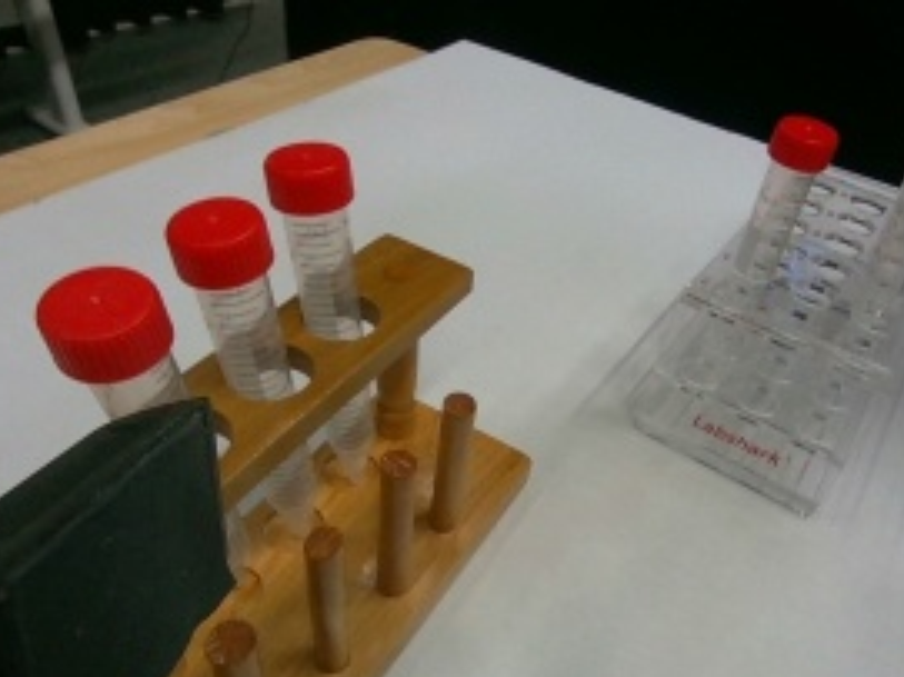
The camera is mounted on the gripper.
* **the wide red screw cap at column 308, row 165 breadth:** 2.0 cm.
